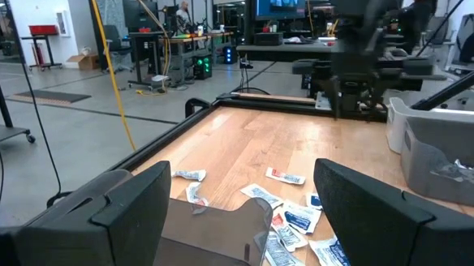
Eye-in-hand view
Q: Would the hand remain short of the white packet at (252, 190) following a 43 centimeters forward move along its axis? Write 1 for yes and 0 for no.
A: 0
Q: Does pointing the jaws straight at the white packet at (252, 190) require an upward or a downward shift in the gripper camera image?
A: down
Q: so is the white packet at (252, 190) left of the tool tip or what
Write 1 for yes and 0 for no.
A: 0
